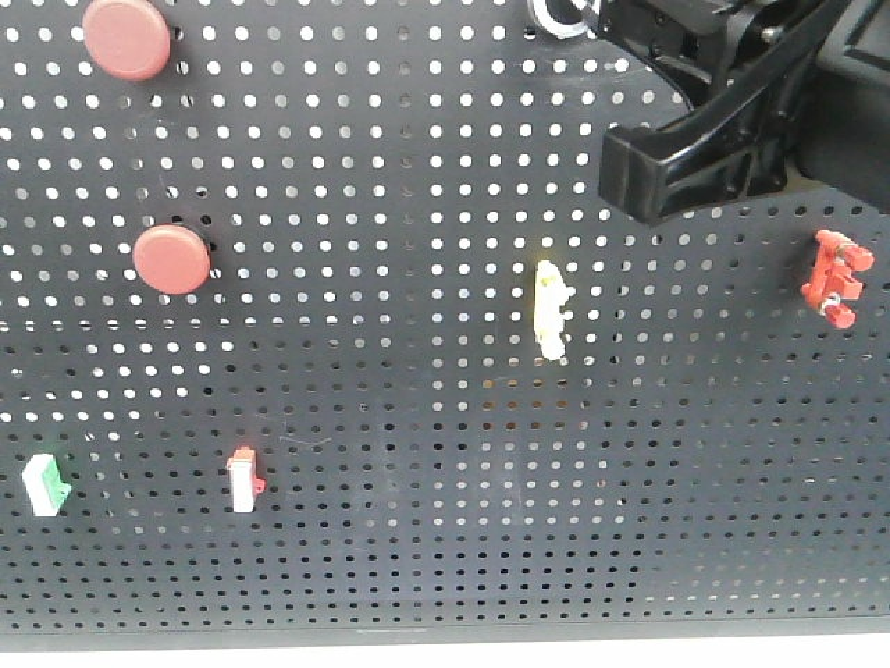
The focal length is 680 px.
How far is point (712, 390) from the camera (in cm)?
44.1
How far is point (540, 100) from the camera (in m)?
0.357
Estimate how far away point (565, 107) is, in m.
0.360
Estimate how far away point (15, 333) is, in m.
0.404
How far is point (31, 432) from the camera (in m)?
0.434
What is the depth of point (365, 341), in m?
0.417
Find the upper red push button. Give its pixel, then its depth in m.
(128, 39), 0.316 m
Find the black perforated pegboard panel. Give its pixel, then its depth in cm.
(320, 319), 40.7 cm
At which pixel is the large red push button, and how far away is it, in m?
(171, 259), 0.364 m
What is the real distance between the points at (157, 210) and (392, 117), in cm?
14.0
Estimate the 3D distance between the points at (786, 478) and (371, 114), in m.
0.363
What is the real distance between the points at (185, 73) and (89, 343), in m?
0.172
